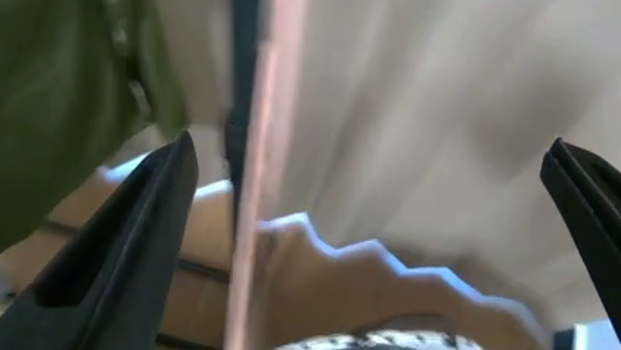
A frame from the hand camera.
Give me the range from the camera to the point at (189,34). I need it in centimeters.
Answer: 60.0 centimeters
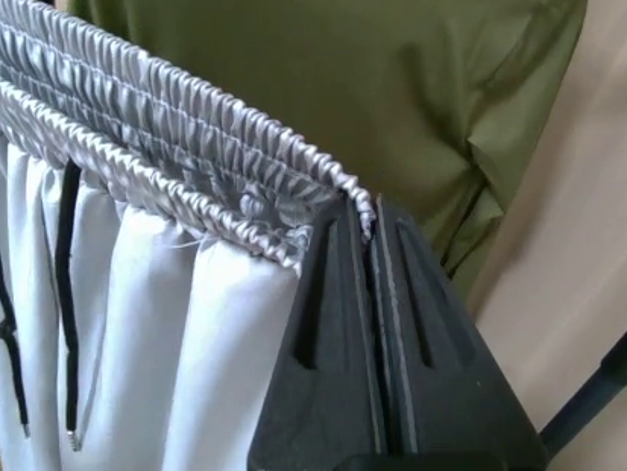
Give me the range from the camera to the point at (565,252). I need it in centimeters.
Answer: 56.2 centimeters
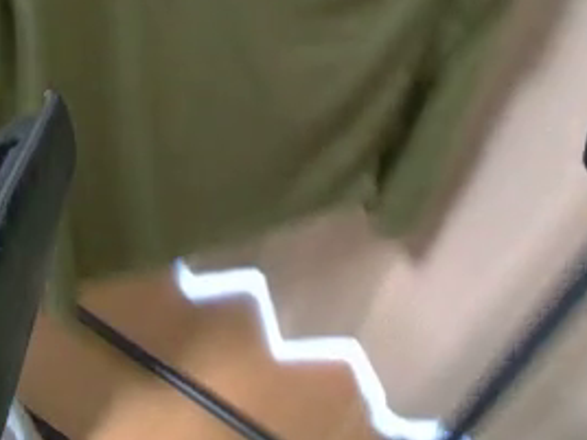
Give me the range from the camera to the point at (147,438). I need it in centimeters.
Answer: 93.1 centimeters
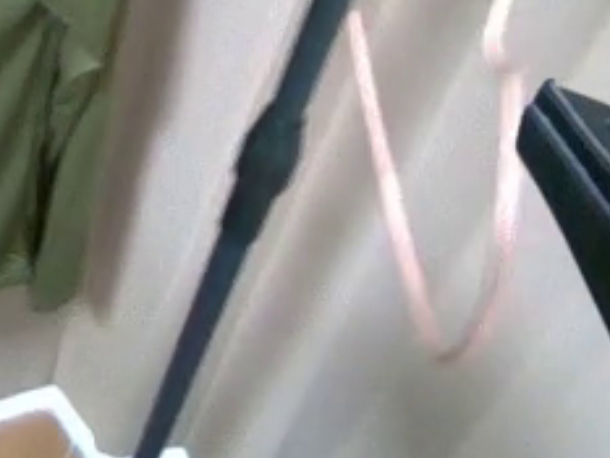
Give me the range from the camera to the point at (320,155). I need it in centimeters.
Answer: 76.8 centimeters
